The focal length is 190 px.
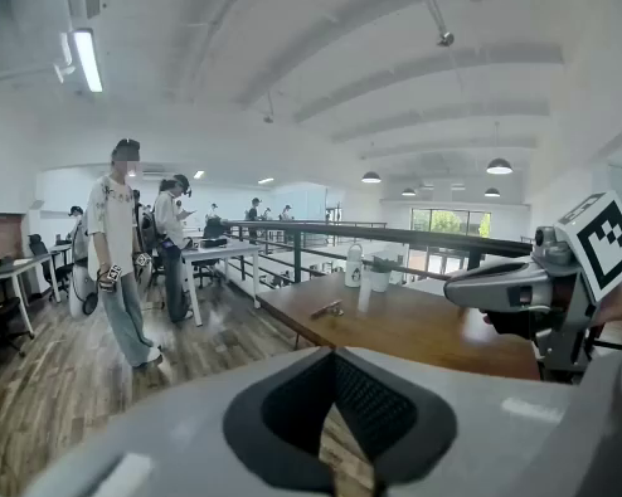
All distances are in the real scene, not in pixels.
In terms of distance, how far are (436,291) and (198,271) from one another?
337.2cm

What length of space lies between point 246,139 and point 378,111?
300.1 cm

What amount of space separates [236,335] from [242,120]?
4.232 metres

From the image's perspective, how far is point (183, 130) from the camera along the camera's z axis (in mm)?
3051

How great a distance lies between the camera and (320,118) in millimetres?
4237

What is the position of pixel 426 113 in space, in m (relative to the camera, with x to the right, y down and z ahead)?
(2.361, -2.900, 3.101)

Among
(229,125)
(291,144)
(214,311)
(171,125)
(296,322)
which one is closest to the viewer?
(296,322)

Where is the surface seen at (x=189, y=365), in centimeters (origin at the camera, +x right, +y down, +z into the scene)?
(-92.8, 86.2, 117.5)

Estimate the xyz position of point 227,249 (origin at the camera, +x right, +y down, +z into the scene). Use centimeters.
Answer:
(-87.9, 1.1, 193.4)

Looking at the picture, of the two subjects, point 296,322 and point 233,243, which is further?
point 233,243

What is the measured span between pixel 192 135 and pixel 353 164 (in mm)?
4435

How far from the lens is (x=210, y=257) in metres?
1.798

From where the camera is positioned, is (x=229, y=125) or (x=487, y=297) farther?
(x=229, y=125)

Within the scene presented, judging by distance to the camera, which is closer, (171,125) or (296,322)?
(296,322)

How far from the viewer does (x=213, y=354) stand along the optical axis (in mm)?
1346

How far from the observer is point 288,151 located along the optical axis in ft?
15.028

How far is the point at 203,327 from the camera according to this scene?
1.712 meters

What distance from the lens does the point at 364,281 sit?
3.212 feet

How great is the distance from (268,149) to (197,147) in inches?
64.12

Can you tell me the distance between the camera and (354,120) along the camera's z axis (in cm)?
403.3

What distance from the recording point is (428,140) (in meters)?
3.786

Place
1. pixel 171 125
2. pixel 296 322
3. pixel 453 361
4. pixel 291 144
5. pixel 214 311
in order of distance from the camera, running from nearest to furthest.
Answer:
pixel 453 361
pixel 296 322
pixel 214 311
pixel 171 125
pixel 291 144

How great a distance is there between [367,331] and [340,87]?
4.337 meters
